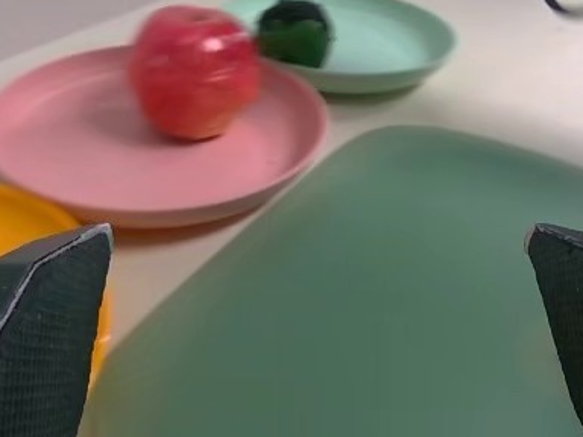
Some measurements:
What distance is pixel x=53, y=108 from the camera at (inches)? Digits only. 14.1
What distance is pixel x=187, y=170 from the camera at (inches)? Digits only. 12.8
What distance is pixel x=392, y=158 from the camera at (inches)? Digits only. 14.2
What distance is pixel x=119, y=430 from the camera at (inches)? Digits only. 7.8
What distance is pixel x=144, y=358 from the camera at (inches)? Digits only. 8.9
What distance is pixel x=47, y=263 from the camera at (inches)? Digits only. 3.0
